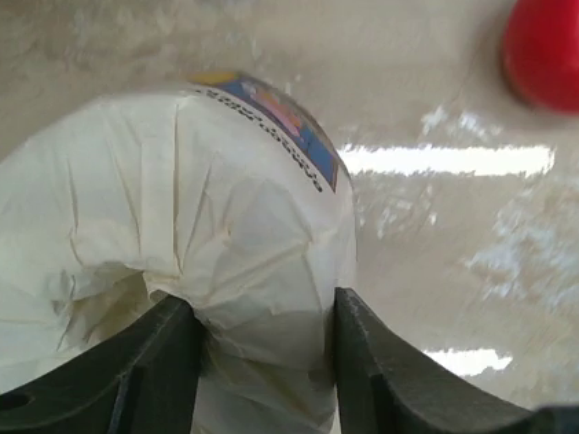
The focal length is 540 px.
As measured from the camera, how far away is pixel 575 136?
298 mm

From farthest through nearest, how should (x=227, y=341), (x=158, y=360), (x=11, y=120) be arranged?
(x=11, y=120) → (x=227, y=341) → (x=158, y=360)

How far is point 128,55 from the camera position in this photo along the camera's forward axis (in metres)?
0.29

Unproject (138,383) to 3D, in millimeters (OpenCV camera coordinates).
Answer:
(-23, 25, 82)

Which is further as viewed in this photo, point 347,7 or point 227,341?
point 347,7

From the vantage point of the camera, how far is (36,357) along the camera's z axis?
12.8 centimetres

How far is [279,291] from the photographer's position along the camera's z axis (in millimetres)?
126

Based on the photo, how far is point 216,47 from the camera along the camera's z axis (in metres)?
0.29

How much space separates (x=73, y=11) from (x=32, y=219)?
8.01 inches

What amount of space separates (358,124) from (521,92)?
8.6 cm

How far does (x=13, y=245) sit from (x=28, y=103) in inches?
7.51

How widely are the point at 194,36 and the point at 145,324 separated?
0.22m

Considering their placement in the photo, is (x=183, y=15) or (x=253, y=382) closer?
(x=253, y=382)

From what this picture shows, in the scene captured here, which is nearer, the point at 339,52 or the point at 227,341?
the point at 227,341

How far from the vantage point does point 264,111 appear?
15.0 cm

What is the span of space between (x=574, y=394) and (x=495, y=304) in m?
0.07

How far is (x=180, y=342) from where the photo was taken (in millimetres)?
111

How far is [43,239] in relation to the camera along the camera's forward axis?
0.12 meters

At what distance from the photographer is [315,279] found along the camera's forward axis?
0.13m

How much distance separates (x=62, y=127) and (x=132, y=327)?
0.169ft

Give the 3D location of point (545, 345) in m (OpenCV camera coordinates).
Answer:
(0.144, 0.072, 0.299)

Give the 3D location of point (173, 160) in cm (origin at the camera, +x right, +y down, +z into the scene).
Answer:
(-2.6, -1.3, 12.2)

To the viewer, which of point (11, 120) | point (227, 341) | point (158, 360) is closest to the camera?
point (158, 360)
